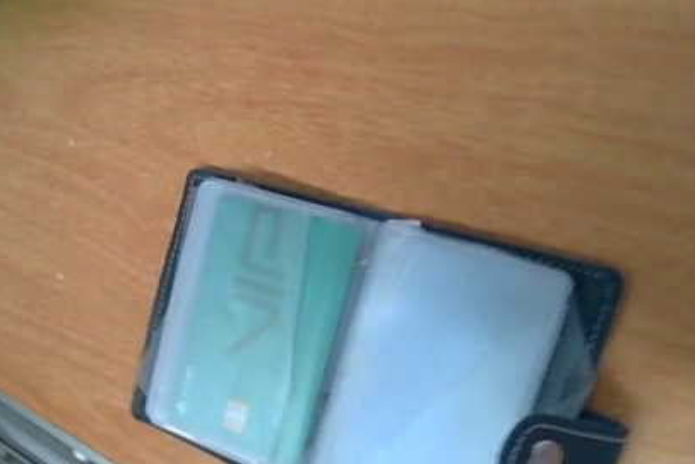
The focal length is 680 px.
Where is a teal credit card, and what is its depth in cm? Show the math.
Pixel: (271, 288)
Edges: (222, 451), (299, 206)
Size in pixels = √((299 − 222)² + (451 − 206)²) = 257 px
Actual size ≈ 9.1 cm
Distance = focal length × actual size ÷ size in pixels = 680 × 9.1 ÷ 257 = 24.1 cm
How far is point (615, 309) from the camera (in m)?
0.188
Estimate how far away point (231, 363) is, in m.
0.240
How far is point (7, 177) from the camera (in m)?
0.326
